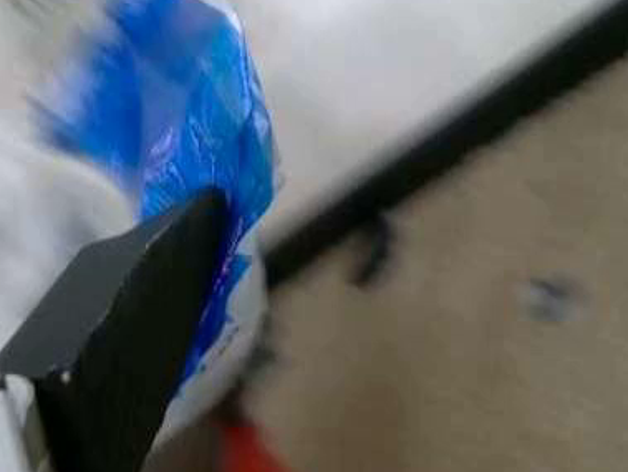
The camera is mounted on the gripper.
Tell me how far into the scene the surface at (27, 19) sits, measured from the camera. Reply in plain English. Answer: 18.5 inches.
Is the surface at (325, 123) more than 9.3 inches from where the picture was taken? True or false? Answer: true
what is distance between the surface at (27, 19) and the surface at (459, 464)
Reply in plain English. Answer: It's about 17.0 inches.
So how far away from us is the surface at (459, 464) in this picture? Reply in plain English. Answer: Roughly 14.4 inches from the viewpoint.
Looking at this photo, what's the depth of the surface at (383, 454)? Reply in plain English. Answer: Estimated at 16.2 inches.
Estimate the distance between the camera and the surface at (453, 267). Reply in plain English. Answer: Somewhere near 18.0 inches.
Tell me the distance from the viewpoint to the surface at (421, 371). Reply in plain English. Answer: About 16.8 inches.
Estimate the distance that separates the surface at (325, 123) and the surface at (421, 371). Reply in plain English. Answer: Around 7.5 inches, point to point.
